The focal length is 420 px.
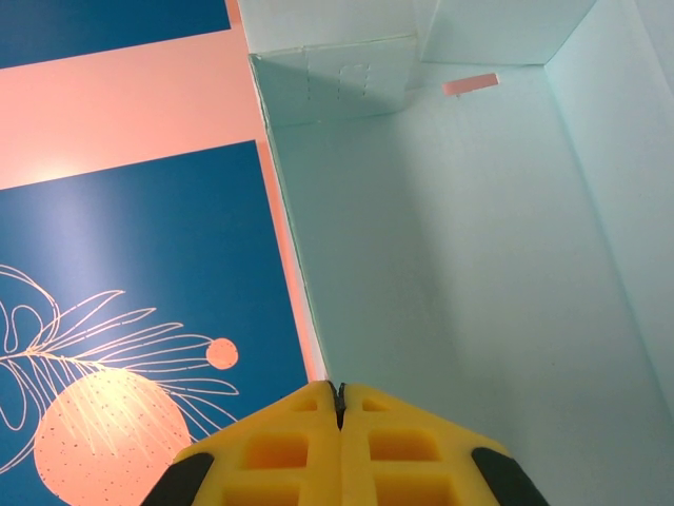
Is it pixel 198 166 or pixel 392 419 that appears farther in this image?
pixel 198 166

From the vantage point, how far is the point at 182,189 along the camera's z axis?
1.502ft

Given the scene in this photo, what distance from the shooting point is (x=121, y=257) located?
45.6 centimetres

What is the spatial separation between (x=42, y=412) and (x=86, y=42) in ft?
1.341

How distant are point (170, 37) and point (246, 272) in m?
0.270

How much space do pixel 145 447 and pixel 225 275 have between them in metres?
0.216

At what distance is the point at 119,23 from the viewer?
17.45 inches

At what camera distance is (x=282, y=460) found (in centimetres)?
7.3

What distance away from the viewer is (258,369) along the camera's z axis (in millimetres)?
473

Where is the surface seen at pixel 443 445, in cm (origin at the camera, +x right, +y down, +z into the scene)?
(1.7, 3.0, 6.5)

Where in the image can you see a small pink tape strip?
(470, 84)

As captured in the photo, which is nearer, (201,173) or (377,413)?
(377,413)

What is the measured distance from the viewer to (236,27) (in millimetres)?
453

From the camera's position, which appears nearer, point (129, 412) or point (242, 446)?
point (242, 446)

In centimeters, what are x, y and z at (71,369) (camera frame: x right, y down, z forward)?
(-29.7, 13.1, 45.7)

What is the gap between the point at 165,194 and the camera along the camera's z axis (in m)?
0.457

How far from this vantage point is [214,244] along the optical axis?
464 mm

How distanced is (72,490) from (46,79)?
45.4 cm
